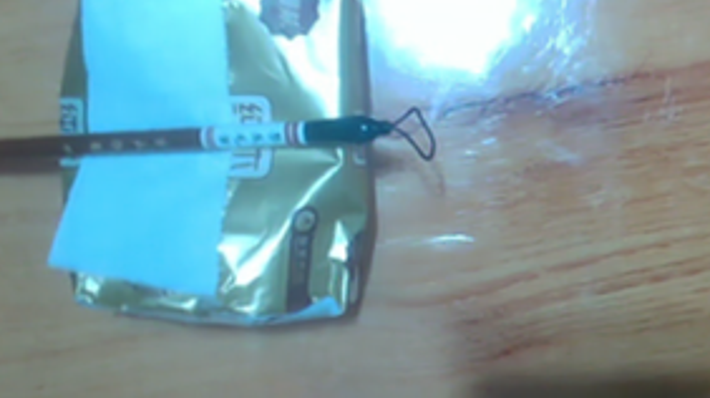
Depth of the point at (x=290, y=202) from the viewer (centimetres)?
About 37.4 cm

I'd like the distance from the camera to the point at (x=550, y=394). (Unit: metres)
About 0.422 m

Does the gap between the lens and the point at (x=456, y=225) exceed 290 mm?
Yes

